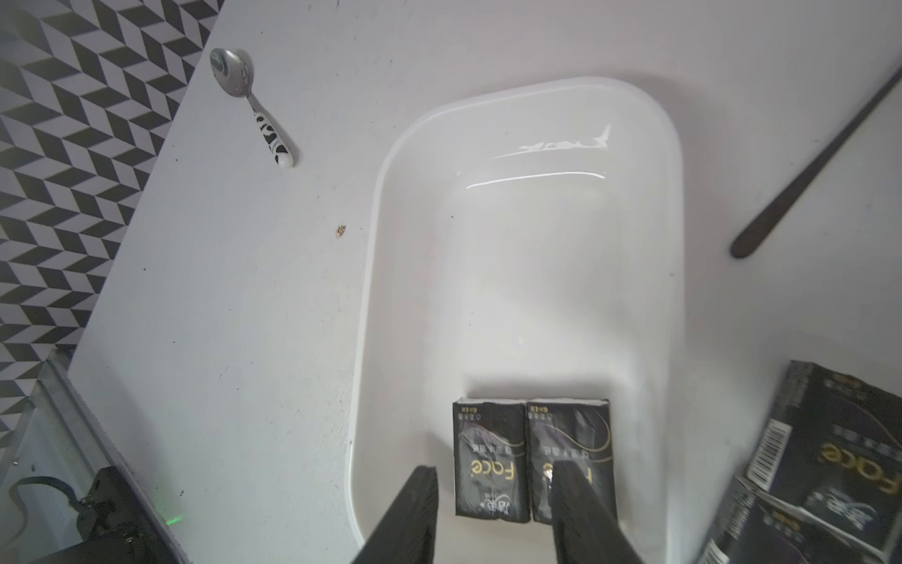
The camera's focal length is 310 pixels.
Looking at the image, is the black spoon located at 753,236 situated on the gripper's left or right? Right
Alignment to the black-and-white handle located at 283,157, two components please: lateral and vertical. Left: 184 millimeters, then up: 59 millimeters
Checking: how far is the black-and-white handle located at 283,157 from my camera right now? 309 millimeters
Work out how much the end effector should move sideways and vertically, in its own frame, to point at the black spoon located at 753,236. Right: 157 millimeters, then up: 34 millimeters
